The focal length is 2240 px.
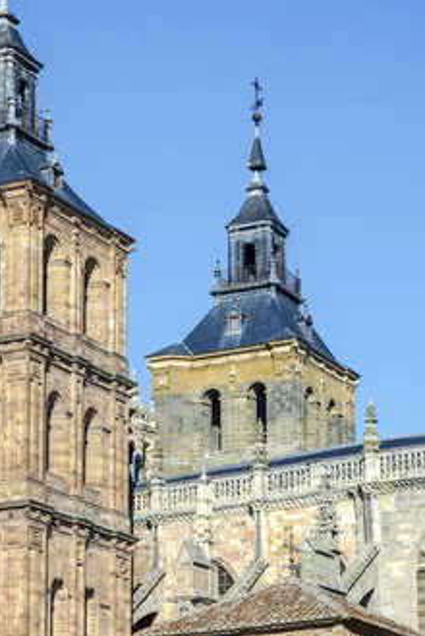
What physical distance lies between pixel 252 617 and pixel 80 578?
727 inches

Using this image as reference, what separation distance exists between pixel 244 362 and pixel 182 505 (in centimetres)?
962

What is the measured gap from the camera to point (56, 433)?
64340 mm

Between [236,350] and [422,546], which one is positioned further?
[236,350]

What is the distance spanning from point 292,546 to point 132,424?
12899 mm

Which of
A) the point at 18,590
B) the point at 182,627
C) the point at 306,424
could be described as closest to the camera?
the point at 182,627

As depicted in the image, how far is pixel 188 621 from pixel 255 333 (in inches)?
1308

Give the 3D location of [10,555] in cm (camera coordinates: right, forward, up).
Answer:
(-553, 6117, -650)

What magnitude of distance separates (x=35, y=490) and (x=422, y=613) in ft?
37.9

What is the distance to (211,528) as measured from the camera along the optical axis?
69.2m

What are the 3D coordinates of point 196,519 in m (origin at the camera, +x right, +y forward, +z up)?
(-0.50, 68.96, -6.18)

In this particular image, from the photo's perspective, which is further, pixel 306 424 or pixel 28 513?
pixel 306 424

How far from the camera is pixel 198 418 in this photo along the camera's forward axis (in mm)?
79059

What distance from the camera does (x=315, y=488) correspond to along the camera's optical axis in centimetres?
6708

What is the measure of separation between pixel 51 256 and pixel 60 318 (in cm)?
184

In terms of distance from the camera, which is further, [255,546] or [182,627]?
[255,546]

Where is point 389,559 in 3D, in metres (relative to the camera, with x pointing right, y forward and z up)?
(5.09, 64.56, -6.95)

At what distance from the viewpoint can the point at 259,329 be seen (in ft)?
262

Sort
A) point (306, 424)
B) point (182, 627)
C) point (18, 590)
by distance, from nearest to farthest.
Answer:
point (182, 627) < point (18, 590) < point (306, 424)

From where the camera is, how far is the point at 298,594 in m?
46.0

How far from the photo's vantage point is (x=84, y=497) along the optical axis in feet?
212

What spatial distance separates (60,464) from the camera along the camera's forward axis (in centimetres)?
6413

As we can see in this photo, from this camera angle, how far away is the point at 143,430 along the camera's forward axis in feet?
258
